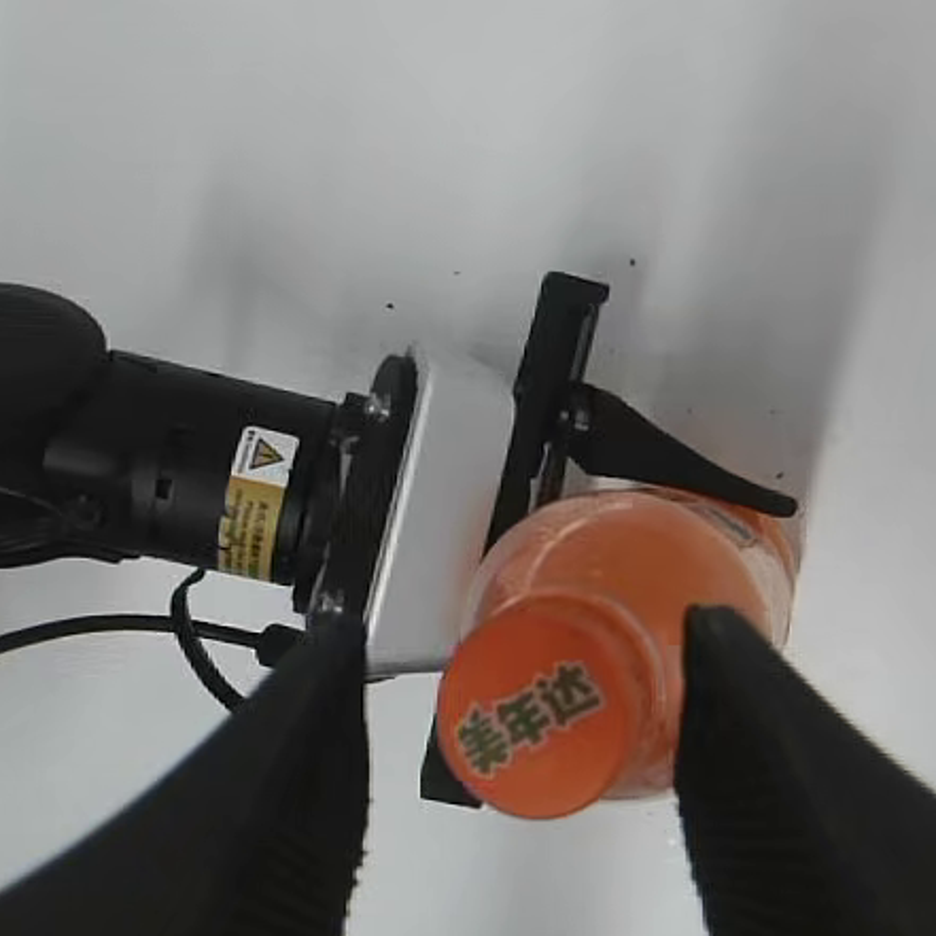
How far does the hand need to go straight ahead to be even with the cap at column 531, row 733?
~14 millimetres
